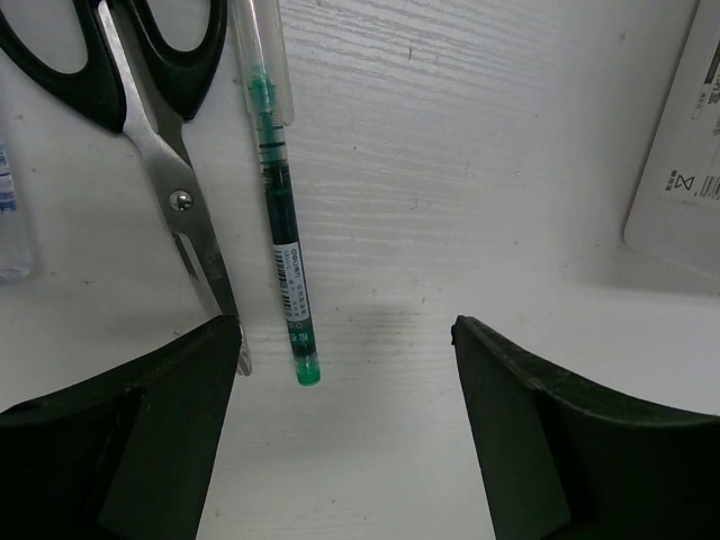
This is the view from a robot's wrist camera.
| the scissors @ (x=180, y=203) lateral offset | 5 cm left |
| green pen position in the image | (x=276, y=214) |
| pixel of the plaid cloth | Not in view |
